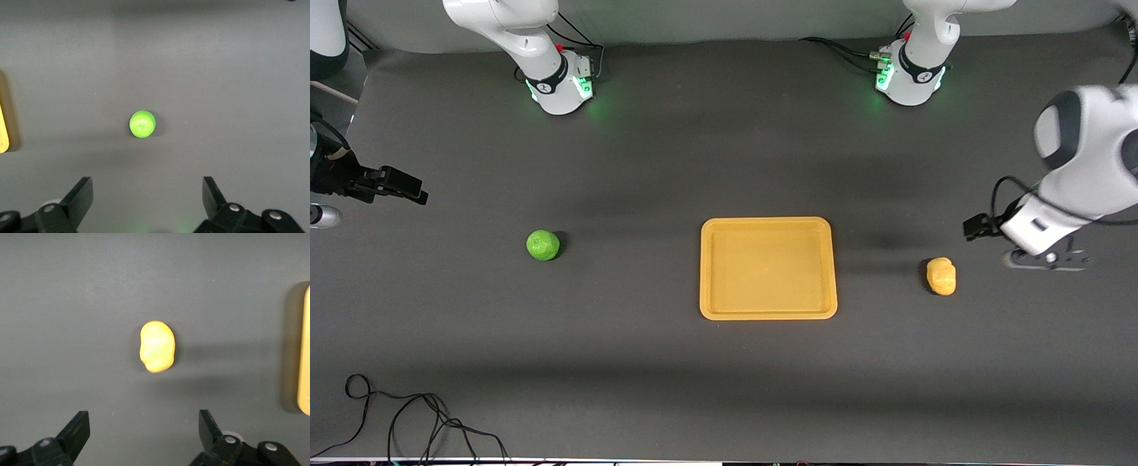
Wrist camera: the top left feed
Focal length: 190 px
The apple @ <142, 123> is roughly 3 in across.
The distance from the camera to the apple @ <142, 123> is 21 in.
